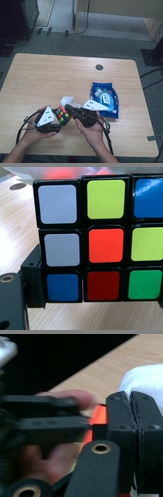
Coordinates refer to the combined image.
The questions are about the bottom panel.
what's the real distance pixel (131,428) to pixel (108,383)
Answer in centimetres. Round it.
About 35 cm.
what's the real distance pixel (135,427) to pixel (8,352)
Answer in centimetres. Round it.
About 8 cm.
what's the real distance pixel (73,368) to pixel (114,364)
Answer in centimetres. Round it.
About 62 cm.
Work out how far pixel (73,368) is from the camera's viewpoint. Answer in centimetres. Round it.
About 107 cm.
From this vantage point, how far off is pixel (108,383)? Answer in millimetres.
About 422 mm.
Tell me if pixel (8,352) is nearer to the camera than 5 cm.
No.
